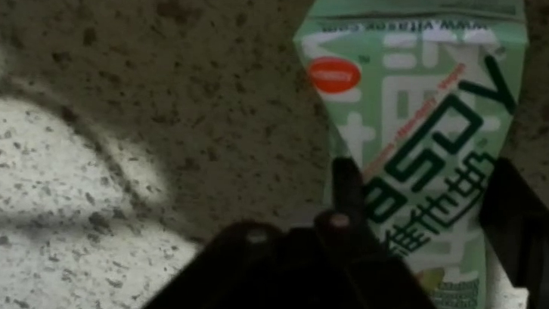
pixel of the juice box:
(x=413, y=49)
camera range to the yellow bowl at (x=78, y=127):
Can't see any yellow bowl.
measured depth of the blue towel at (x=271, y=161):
Not visible.
